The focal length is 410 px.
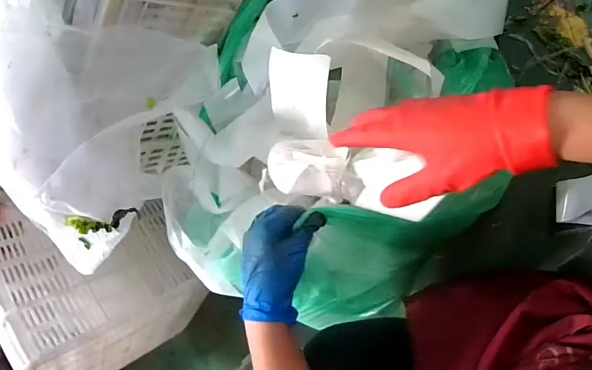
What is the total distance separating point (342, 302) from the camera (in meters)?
0.490

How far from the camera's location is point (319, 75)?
1.275 ft

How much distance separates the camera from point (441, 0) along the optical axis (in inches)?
16.92

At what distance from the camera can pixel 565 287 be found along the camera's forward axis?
1.401 ft

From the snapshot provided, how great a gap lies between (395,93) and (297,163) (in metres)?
0.146

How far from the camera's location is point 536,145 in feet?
0.664

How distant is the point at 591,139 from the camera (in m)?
0.194

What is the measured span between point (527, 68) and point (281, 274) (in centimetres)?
47.0

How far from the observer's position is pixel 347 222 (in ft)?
1.490

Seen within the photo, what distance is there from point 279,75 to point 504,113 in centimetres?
24.4

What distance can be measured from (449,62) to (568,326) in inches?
14.25

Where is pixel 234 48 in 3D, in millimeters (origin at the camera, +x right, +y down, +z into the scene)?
(-96, -188, 554)

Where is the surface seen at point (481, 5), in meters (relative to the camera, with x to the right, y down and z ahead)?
(0.229, -0.232, 0.442)

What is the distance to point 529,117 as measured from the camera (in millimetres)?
204

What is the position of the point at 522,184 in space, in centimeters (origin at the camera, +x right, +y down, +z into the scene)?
(34.1, 0.6, 54.8)

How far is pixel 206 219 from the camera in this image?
0.634 m

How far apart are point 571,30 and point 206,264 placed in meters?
0.646
